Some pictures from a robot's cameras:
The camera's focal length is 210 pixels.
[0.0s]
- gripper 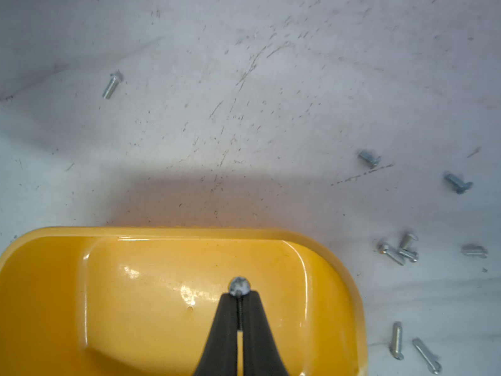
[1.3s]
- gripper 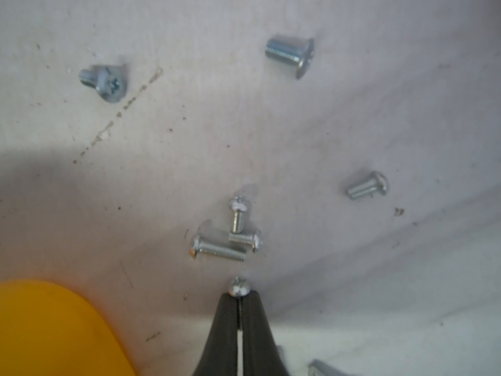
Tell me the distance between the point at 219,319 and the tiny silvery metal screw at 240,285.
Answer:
approx. 2.1 centimetres
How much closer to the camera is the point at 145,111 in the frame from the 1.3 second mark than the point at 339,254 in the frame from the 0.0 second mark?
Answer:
10.8 centimetres
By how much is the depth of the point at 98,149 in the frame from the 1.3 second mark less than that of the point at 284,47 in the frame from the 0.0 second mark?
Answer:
10.3 centimetres
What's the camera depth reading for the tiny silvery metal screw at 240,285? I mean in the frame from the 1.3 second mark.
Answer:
approx. 9.5 centimetres
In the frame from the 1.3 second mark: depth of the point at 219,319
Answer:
approx. 7.5 centimetres
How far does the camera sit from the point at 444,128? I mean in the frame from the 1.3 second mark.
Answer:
approx. 8.3 centimetres
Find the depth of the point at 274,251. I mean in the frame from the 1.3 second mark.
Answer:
approx. 9.4 centimetres
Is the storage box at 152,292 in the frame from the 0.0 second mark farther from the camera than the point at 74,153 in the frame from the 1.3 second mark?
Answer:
yes
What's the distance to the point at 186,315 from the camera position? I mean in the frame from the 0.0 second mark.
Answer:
approx. 19.4 centimetres
